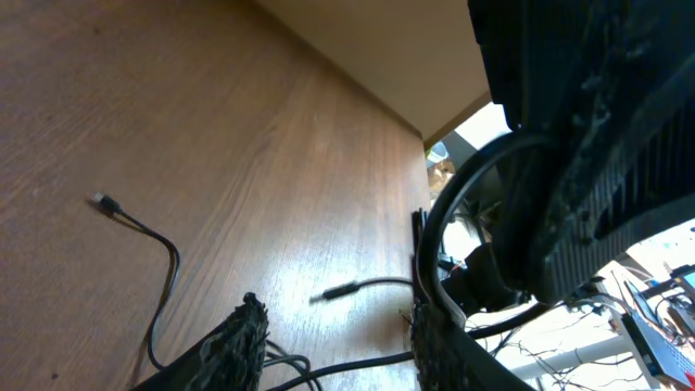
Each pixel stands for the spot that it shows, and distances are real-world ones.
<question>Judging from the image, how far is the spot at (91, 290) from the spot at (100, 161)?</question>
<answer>That's roughly 13.9 cm.</answer>
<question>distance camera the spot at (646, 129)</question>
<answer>Looks like 6.6 cm.</answer>
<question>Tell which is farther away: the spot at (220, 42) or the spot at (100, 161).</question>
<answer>The spot at (220, 42) is further.</answer>
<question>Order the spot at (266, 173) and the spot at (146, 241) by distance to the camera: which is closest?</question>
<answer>The spot at (146, 241).</answer>
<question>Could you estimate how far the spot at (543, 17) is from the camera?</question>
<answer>Estimated at 7.9 cm.</answer>
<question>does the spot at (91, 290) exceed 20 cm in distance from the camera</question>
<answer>yes</answer>
